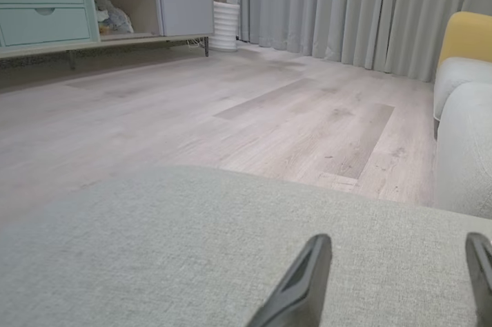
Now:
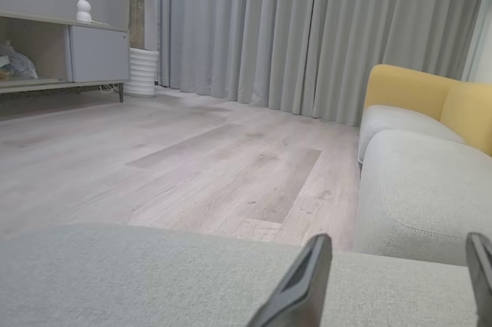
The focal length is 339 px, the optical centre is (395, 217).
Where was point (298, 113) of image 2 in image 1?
[370, 67]
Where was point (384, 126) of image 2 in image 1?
[464, 79]
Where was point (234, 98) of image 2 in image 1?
[309, 52]
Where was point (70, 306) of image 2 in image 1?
[173, 252]
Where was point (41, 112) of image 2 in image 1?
[138, 65]
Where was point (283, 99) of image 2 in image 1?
[356, 53]
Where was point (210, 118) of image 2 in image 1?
[286, 72]
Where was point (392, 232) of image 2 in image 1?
[489, 193]
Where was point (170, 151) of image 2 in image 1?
[252, 104]
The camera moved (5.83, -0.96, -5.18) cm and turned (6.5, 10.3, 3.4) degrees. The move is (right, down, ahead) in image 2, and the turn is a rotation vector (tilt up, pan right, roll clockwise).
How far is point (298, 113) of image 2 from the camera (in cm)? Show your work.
In image 1: (370, 67)
Lens distortion: small
Corrected for the turn = (370, 67) rotated by (-6.5, -10.3, -3.4) degrees = (302, 111)
Shift in x = 302 - 298 = 4 px, too small to triangulate
Depth ≈ 350.2 cm
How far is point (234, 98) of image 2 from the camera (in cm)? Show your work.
In image 1: (309, 52)
Lens distortion: small
Corrected for the turn = (309, 52) rotated by (-6.5, -10.3, -3.4) degrees = (237, 95)
Shift in x = 237 - 234 = 3 px, too small to triangulate
Depth ≈ 338.6 cm
